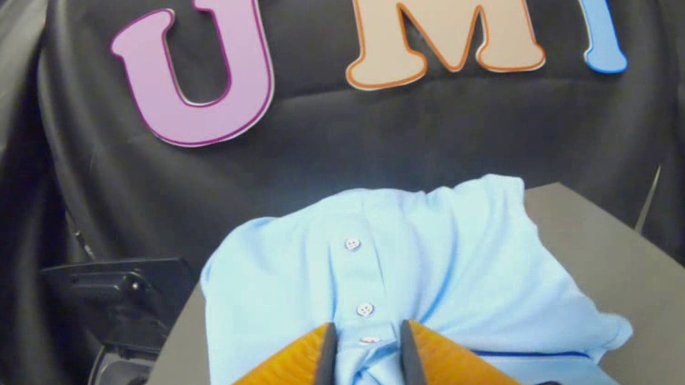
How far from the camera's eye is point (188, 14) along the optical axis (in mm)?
343

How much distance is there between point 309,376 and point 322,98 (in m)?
0.394

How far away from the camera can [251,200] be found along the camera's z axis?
0.494 meters

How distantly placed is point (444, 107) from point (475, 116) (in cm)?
5.3

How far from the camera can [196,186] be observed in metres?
0.485

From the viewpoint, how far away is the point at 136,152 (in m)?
0.459

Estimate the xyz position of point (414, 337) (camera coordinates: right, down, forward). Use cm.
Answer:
(3.0, 7.3, 11.6)

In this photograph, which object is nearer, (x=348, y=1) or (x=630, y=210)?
(x=348, y=1)

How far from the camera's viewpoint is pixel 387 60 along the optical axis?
372mm

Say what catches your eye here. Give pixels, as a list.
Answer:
- dark washing machine (123, 323)
- light-blue shirt (421, 268)

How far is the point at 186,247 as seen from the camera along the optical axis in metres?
0.540

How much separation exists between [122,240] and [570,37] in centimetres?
100.3

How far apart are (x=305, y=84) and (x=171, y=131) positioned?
245 millimetres

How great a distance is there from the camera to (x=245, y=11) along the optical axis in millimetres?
342

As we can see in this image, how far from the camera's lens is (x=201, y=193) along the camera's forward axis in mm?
491

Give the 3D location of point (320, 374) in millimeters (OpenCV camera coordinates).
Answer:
(-10, 76, 92)
